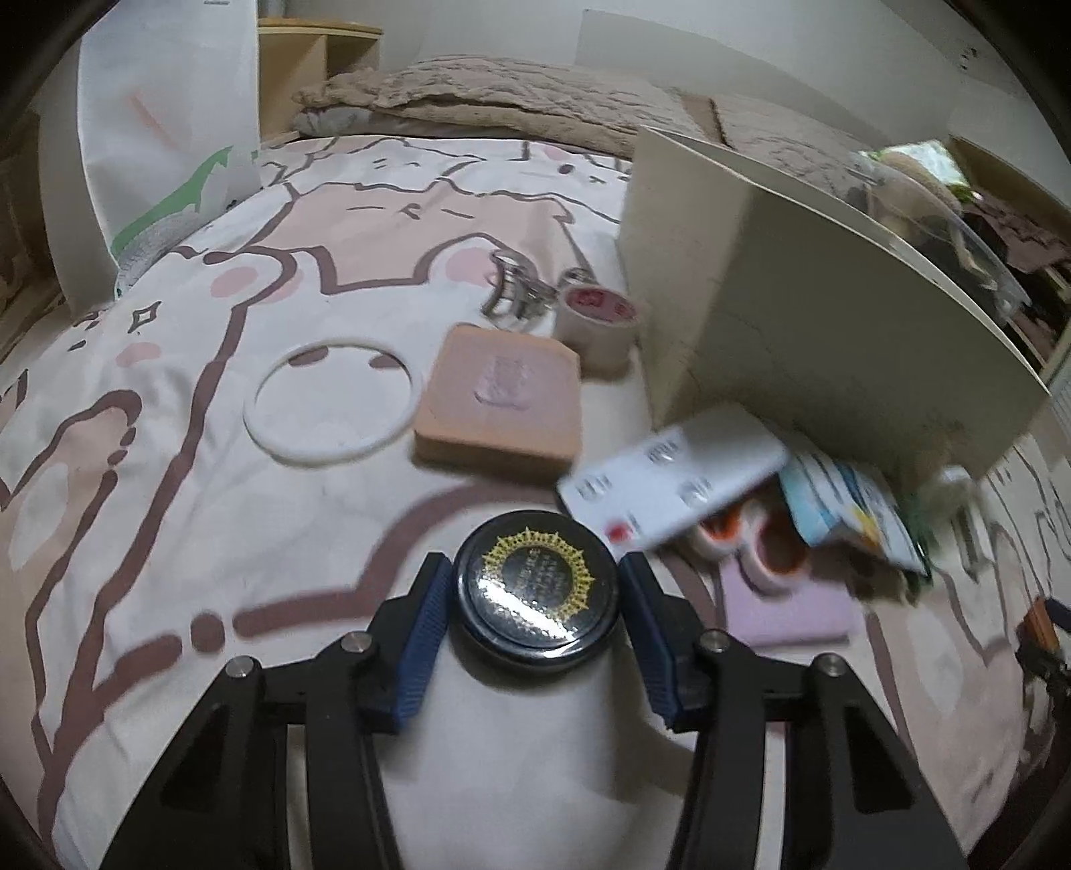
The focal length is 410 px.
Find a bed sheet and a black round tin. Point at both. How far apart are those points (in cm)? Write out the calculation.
Bed sheet: pixel (276, 557), depth ~ 11.2 cm
Black round tin: pixel (537, 581), depth ~ 10.7 cm
Gap in the image plane ~ 8.4 cm
Depth gap = 11.2 - 10.7 = 0.5 cm
Distance = sqrt(gap in the image plane**2 + depth gap**2) = sqrt(8.4**2 + 0.5**2) = 8.4 cm
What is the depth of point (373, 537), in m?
0.125
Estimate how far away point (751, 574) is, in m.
0.127
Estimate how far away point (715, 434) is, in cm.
15.4
